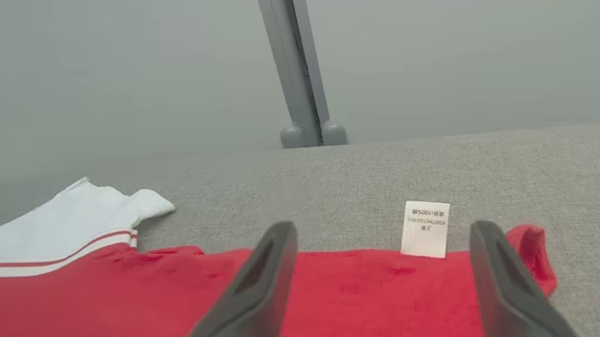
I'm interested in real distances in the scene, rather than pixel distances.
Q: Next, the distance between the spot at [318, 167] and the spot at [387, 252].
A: 0.14 m
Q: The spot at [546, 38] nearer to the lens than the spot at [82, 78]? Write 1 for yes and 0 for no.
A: 1
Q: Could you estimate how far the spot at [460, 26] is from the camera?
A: 0.59 m
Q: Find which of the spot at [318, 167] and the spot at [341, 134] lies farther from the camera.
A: the spot at [341, 134]
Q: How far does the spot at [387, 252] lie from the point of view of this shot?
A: 0.24 m
